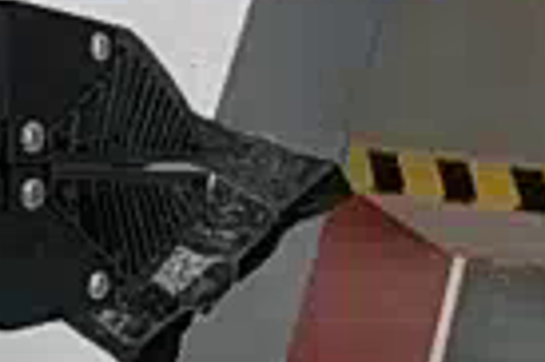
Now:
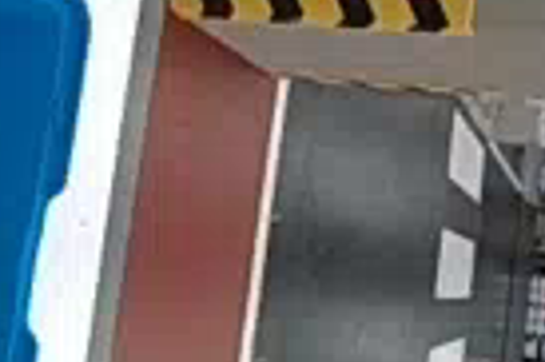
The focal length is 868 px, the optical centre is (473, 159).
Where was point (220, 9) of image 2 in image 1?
[392, 184]
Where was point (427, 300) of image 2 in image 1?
out of view
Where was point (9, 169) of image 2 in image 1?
out of view
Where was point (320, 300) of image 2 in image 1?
out of view
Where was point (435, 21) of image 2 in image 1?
out of view
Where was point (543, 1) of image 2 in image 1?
out of view
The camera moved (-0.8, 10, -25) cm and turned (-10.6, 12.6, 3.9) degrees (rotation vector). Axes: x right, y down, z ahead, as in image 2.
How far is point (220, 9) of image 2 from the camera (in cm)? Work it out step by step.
Same point in image 1: (392, 184)
Lens distortion: small
Without the rotation = (392, 184) rotated by (10.6, -12.6, -3.9) degrees = (186, 32)
Shift in x = 186 − 220 = -34 px
Pixels from centre = 186 − 473 = -287 px
Depth = (focal length × move right − pixels from centre × move ahead) / shift = (868 × (-0.8) − (-287) × (-25)) / (-34) = (-694.4 − 7175) / (-34) = -7869.4 / (-34) = 231.5 cm
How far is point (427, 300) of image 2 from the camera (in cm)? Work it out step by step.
Same point in image 1: out of view, so can't triangulate
Estimated depth ≈ 605.6 cm
